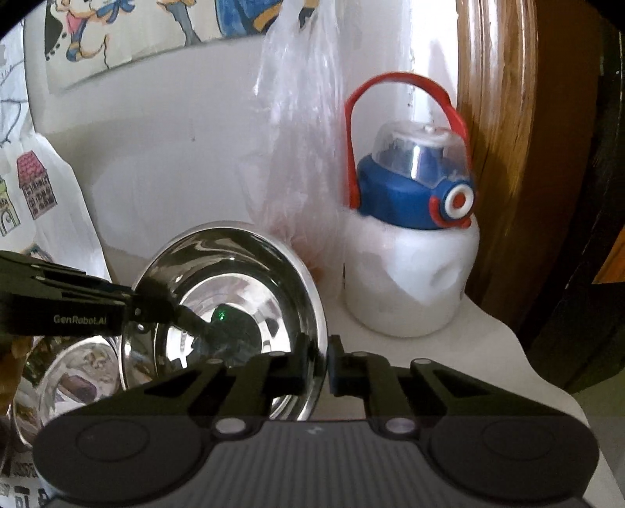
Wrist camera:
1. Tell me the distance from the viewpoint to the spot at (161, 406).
That's 2.3 inches.
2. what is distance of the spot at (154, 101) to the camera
It's about 6.8 inches away.
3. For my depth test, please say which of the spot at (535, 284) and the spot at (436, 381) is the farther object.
The spot at (535, 284) is the farther one.
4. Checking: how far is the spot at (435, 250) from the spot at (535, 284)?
It's about 10.9 inches.
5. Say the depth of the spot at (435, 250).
Around 6.7 inches.
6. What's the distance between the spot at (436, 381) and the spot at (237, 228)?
Best guess: 4.9 inches.
